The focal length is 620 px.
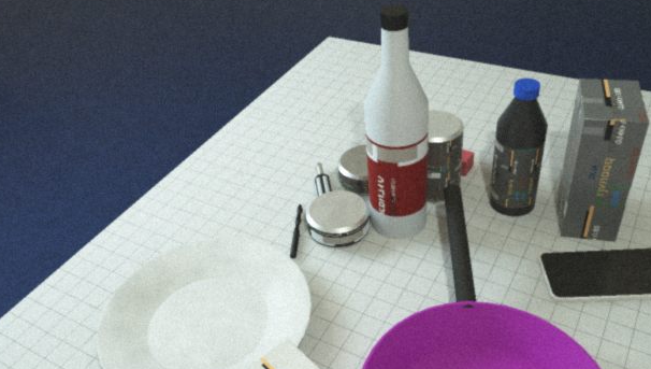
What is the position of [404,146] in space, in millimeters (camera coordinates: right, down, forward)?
(93, -44, 728)

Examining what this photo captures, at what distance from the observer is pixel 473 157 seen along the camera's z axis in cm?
91.4

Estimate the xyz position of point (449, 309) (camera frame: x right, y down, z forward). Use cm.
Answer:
(13.5, 13.5, 67.2)

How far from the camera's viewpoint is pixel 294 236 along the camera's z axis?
2.726 feet

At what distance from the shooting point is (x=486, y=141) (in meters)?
0.974

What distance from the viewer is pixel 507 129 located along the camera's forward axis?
0.764 metres

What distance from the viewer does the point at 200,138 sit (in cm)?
252.8

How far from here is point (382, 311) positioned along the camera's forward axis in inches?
28.73

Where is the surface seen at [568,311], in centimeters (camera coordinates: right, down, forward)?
(27.7, 14.4, 70.6)

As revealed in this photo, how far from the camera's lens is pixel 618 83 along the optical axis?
2.417 feet

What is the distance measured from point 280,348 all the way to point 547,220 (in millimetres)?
485

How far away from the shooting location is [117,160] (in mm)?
2454

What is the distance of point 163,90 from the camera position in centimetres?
286.5

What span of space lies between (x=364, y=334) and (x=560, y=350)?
0.208m

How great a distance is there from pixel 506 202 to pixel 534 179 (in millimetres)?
49

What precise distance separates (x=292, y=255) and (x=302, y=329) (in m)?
0.137
